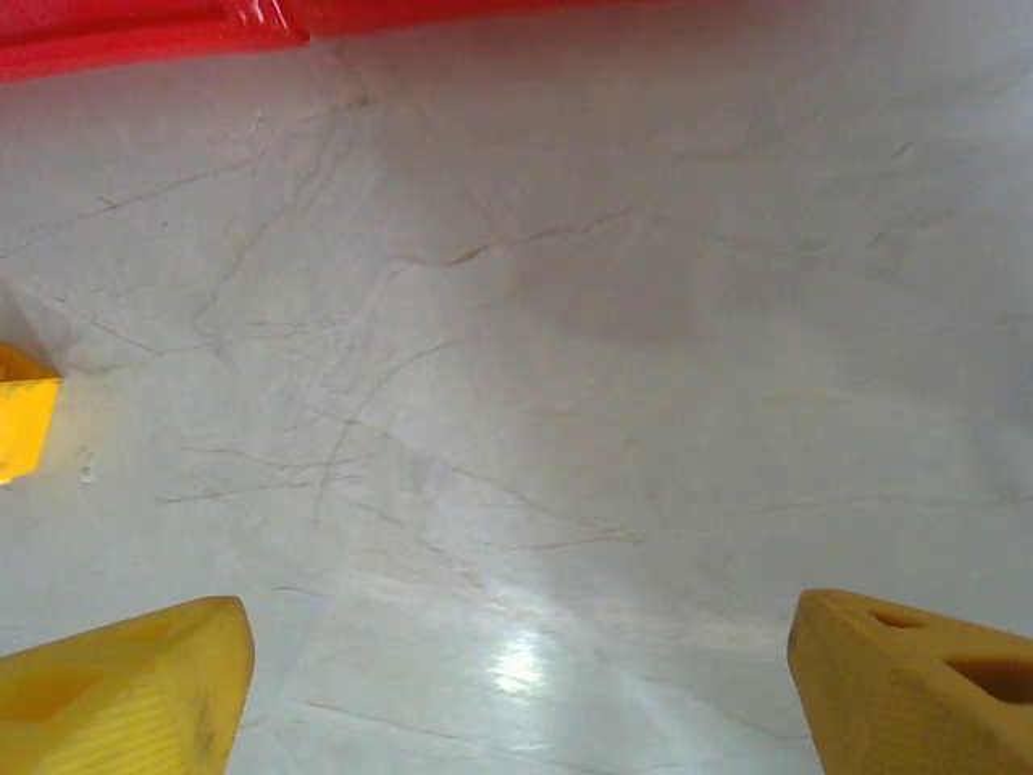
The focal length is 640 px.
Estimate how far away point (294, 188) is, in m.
0.188
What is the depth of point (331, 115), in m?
0.182
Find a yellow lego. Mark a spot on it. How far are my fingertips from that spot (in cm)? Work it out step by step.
Where the fingertips would meet: at (519, 629), depth ~ 9.3 cm
Yellow lego: at (29, 383), depth ~ 21.2 cm
Ahead = object depth - fingertip depth = 21.2 - 9.3 = 11.9 cm
Right of the fingertips ~ -16.3 cm
Down from the fingertips ~ -3.7 cm
Distance = sqrt(ahead**2 + right**2 + down**2) = sqrt(11.9**2 + (-16.3)**2 + (-3.7)**2) = 20.5 cm
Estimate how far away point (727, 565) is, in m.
0.162
